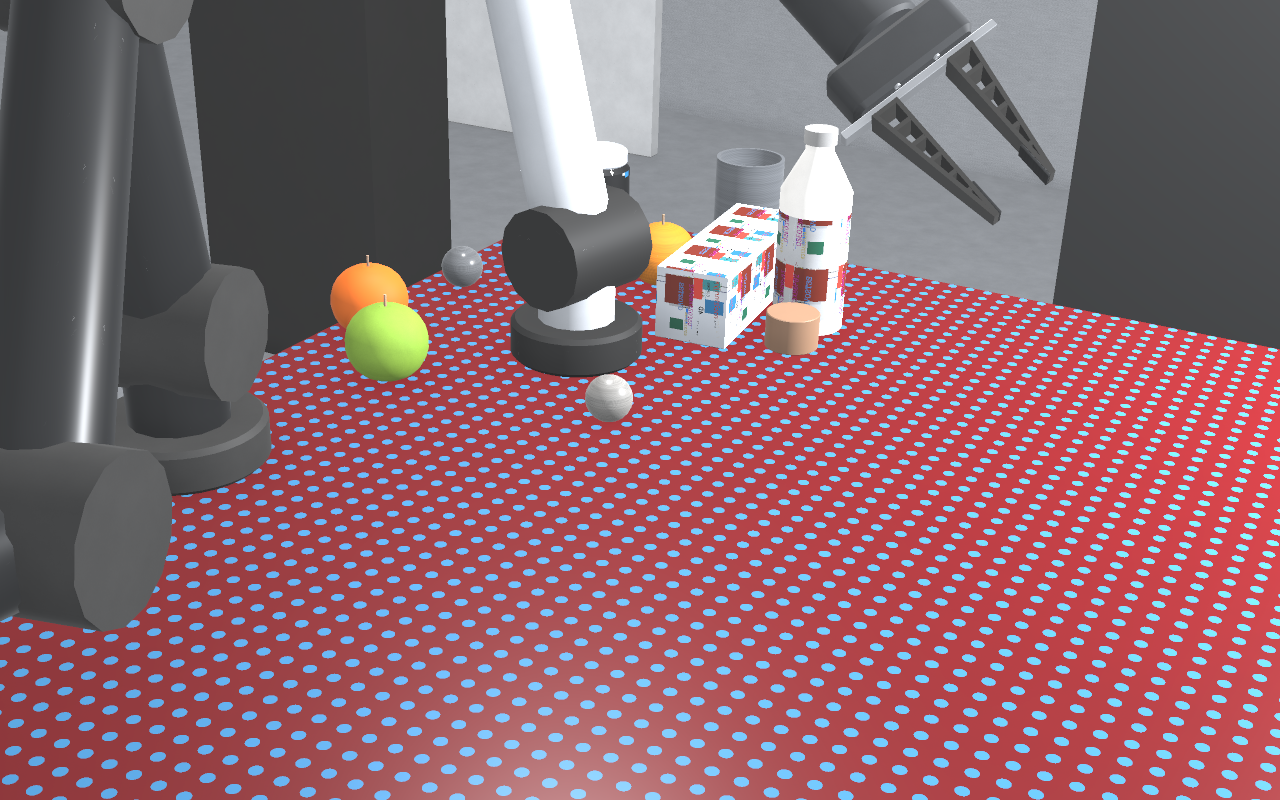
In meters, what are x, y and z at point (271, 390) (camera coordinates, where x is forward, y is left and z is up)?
(1.294, 0.306, 0.008)

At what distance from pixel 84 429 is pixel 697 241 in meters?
0.726

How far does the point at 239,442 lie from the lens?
3.726 feet

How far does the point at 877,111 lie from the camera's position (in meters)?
1.066

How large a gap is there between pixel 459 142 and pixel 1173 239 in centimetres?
243.5

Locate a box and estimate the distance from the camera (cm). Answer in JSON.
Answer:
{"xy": [718, 278], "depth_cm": 137.4}

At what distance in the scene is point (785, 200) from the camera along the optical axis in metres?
1.397

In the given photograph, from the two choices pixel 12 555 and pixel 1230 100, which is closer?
pixel 12 555

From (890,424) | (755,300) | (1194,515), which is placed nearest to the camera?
(1194,515)

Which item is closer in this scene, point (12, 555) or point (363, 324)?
point (12, 555)

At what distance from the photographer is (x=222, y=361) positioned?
3.633ft

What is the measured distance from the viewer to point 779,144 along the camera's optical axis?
4.443 m

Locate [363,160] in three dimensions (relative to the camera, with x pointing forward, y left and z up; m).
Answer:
(2.715, 0.481, 0.417)

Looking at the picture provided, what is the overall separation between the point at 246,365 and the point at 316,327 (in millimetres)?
1801

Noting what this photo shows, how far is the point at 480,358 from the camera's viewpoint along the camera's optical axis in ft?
4.481

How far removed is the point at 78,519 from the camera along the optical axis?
2.591 ft

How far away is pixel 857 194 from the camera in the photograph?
403.3 centimetres

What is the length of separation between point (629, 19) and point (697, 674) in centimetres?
342.4

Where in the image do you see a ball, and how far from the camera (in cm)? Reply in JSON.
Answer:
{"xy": [462, 266], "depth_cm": 149.7}
